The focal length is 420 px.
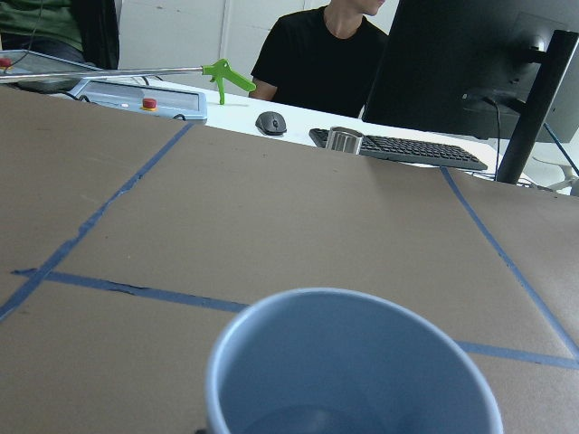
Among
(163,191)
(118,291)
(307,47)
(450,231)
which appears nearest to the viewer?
(118,291)

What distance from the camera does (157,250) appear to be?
340 mm

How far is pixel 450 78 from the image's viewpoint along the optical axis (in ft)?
2.276

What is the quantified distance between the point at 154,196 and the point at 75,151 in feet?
0.448

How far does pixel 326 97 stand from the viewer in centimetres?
146.3

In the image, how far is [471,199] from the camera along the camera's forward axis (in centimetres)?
57.6

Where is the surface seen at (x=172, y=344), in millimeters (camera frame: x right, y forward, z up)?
(-72, 255, -79)

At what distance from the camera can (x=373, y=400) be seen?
8.15 inches

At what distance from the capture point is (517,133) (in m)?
0.720

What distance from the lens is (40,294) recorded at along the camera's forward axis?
0.273 metres

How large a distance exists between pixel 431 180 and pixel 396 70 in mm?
188

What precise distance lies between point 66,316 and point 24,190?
185 mm

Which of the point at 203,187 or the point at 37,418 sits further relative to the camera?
the point at 203,187

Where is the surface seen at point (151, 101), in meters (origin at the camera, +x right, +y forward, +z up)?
(-0.297, 0.893, 0.243)

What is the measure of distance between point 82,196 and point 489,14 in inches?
25.33

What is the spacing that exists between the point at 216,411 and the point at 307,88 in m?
1.401

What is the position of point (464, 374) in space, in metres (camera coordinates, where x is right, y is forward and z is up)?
(0.073, 0.176, -0.067)

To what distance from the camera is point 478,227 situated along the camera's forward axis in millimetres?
497

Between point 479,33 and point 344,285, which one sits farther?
point 479,33

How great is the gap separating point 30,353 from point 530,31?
0.803 metres

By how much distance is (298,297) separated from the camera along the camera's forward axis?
198 mm

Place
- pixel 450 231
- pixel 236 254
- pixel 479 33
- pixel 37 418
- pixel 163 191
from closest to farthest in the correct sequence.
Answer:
pixel 37 418 → pixel 236 254 → pixel 163 191 → pixel 450 231 → pixel 479 33

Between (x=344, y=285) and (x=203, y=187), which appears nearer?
(x=344, y=285)
